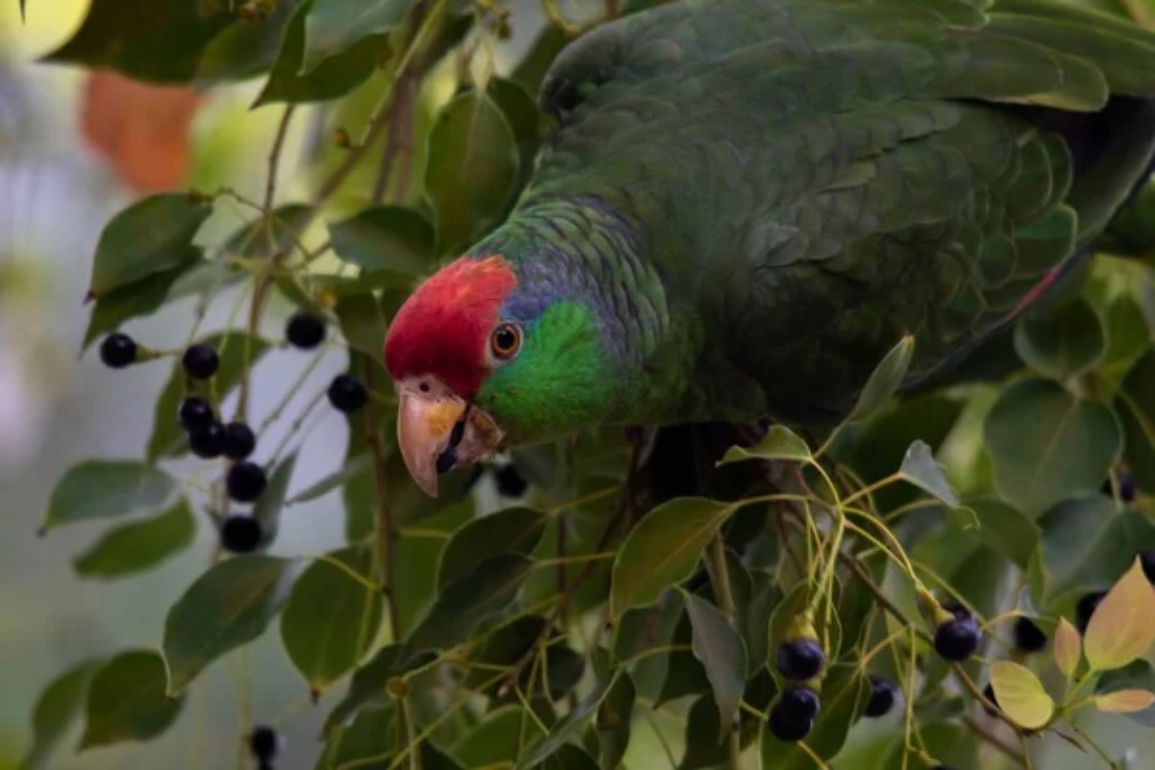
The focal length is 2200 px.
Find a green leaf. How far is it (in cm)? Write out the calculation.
Pixel: (470, 168)
Edge pixels: (461, 245), (478, 93)
Apparent size = √((478 − 461)² + (245 − 93)²) = 153 px
Physical size ≈ 4.6 cm
Distance from the camera = focal length × physical size ÷ apparent size = 2200 × 4.6 ÷ 153 = 66.1 cm
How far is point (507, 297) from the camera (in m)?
0.61
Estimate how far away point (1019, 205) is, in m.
0.72
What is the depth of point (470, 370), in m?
0.61
